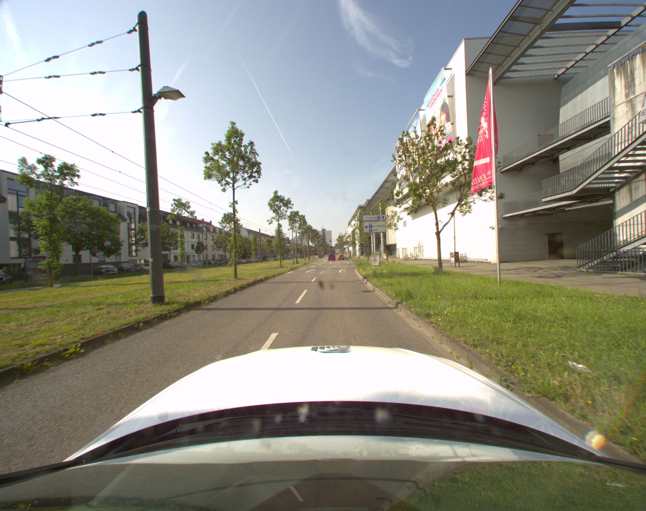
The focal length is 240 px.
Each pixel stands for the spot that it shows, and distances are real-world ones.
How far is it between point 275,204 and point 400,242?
105 feet

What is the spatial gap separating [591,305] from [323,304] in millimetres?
6046

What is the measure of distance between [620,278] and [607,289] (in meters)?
3.12

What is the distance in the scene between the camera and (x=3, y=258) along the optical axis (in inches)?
1087

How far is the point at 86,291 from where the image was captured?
11524 mm

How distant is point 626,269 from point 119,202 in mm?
61555

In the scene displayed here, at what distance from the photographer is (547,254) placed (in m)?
21.5

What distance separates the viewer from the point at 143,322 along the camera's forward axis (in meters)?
5.34

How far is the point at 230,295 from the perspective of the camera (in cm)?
952

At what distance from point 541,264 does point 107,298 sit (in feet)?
81.3

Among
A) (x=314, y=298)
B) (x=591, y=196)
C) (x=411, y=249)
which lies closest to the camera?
(x=314, y=298)

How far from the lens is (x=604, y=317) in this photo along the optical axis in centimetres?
421

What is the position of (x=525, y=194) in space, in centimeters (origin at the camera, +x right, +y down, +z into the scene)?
(1762, -517, 2150)

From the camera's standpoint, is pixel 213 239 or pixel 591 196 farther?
pixel 213 239

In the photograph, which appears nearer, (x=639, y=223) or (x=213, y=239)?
(x=639, y=223)

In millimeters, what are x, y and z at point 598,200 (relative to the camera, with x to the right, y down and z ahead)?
(17259, -3366, 15412)

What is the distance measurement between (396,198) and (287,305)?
1117cm

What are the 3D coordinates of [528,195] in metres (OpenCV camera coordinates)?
(17.80, -5.09, 21.42)

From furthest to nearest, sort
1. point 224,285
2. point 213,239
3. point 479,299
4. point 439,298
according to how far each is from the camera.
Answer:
1. point 213,239
2. point 224,285
3. point 439,298
4. point 479,299

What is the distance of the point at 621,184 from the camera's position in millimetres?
12292

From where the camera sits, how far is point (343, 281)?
14.1 metres

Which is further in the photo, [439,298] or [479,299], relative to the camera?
[439,298]

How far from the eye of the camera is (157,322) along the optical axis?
574cm
